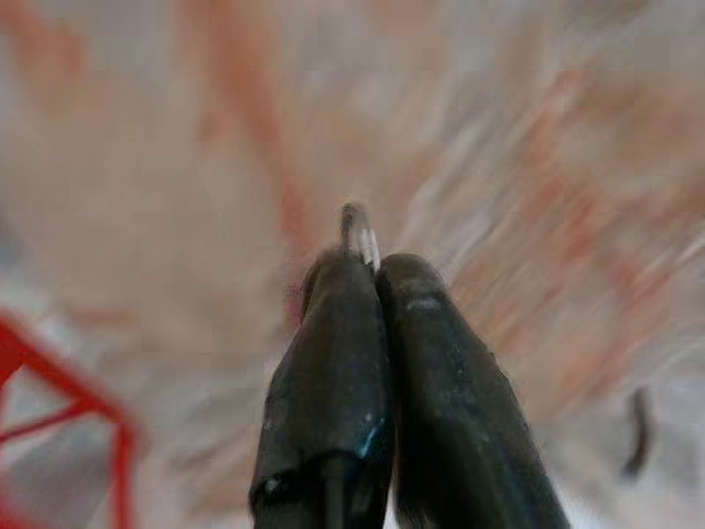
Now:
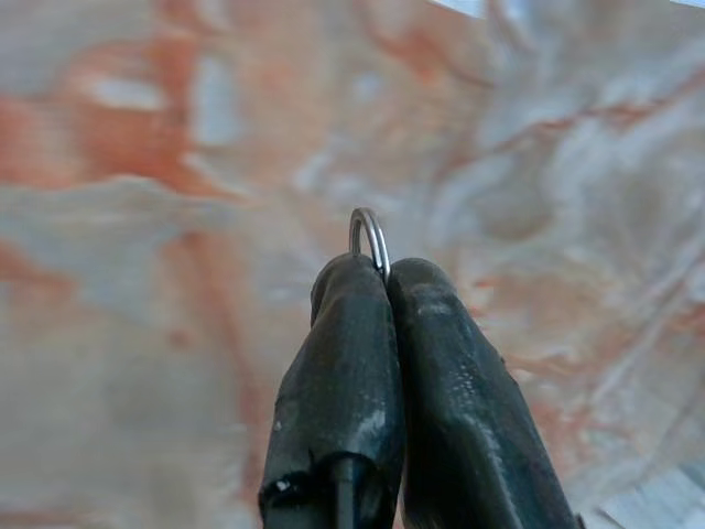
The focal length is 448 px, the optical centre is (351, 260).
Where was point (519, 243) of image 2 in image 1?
[603, 41]
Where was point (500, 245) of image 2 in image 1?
[577, 42]
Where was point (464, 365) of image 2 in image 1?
on the gripper
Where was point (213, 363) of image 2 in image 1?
[235, 176]
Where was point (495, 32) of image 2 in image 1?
out of view
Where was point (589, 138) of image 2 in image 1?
out of view
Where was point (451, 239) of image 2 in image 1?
[511, 28]
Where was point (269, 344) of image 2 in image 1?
[295, 157]
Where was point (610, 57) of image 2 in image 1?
out of view
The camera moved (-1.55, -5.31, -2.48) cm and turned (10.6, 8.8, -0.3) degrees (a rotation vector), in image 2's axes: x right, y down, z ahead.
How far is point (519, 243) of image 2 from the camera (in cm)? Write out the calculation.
Match in image 1: (603, 41)
Lens distortion: small
With the camera's turn undone = (603, 41) rotated by (-10.6, -8.8, 0.3) degrees = (507, 148)
Parallax in y = 148 - 243 = -95 px
Pixels from centre = 148 - 260 = -112 px
Depth = (focal length · move down - pixels from centre · move ahead) / parallax = (448 · (-5.31) - (-112) · (-2.48)) / (-95) = (-2378.88 - 277.76) / (-95) = -2656.64 / (-95) = 28.0 cm
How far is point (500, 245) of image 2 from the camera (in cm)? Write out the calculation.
Match in image 1: (577, 42)
Lens distortion: small
With the camera's turn undone = (577, 42) rotated by (-10.6, -8.8, 0.3) degrees = (486, 147)
Parallax in y = 147 - 245 = -98 px
Pixels from centre = 147 - 260 = -113 px
Depth = (focal length · move down - pixels from centre · move ahead) / parallax = (448 · (-5.31) - (-113) · (-2.48)) / (-98) = (-2378.88 - 280.24) / (-98) = -2659.12 / (-98) = 27.1 cm
